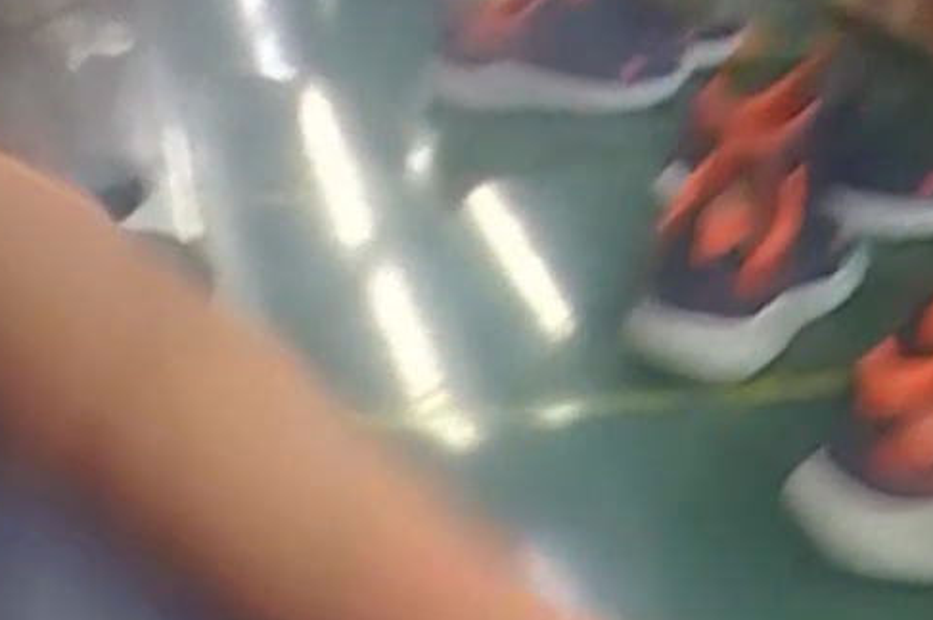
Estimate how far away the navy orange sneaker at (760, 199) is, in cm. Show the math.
Opposite edges: (819, 54), (720, 381)
Real span parallel to the image plane ≈ 23.2 cm
Apparent span = √((819 - 720)² + (381 - 54)²) = 342 px
Focal length ≈ 1320 px
Depth = focal length × real span / apparent span = 1320 × 23.2 / 342 = 89.5 cm
